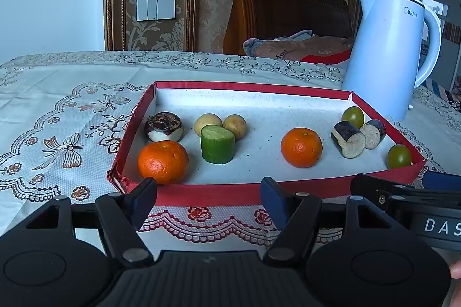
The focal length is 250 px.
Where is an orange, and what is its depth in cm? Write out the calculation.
Location: (302, 147)
Endpoints: (301, 127), (301, 167)
Span in the image = 167 − 127 = 40 px
Actual span ≈ 4.0 cm
Distance from the camera = focal length × actual span / span in the image = 250 × 4.0 / 40 = 25.0 cm
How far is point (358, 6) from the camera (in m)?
2.461
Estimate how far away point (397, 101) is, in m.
0.356
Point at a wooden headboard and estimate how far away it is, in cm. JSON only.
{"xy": [271, 7], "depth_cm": 127.0}
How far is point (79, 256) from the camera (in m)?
0.054
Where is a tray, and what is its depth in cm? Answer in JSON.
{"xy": [271, 110], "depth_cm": 35.3}
